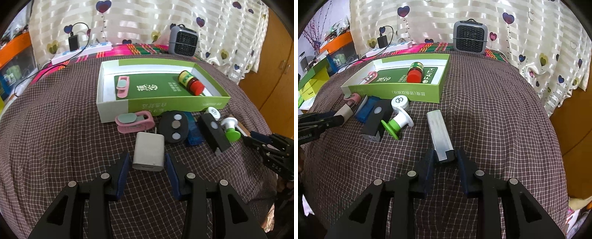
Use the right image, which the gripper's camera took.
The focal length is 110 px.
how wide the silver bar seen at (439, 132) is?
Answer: 1.9 centimetres.
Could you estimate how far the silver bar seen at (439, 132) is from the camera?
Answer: 12.8 centimetres.
